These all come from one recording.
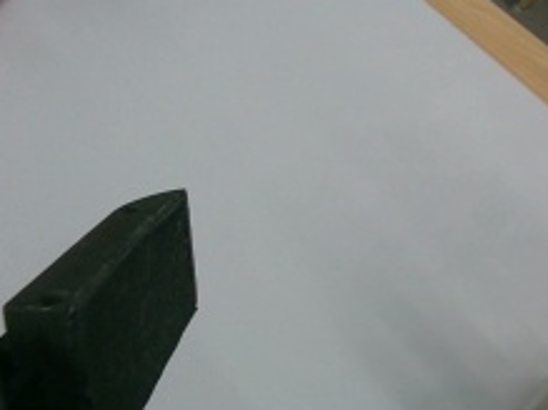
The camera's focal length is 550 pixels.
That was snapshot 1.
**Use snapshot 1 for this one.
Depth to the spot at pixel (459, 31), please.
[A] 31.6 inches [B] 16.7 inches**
B

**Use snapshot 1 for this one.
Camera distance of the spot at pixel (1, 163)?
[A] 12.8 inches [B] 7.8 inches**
A

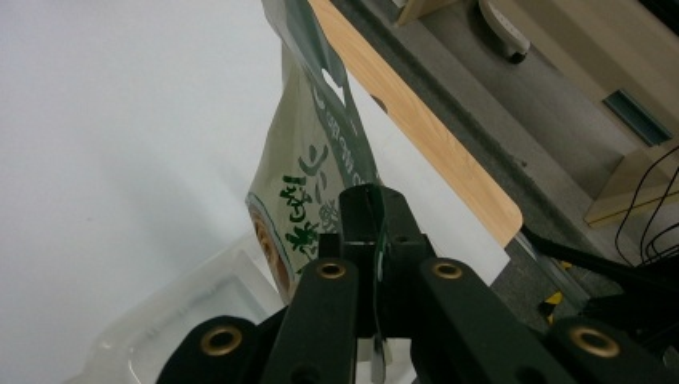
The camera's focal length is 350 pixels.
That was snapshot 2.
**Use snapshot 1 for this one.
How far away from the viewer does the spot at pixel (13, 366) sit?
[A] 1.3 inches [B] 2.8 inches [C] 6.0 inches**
B

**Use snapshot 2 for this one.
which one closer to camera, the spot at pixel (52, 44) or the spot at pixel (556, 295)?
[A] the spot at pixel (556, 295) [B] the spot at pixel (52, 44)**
B

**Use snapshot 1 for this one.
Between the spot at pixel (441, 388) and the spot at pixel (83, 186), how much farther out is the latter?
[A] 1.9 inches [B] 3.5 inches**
A

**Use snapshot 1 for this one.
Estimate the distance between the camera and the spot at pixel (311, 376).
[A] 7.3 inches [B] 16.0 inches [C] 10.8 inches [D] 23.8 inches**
C

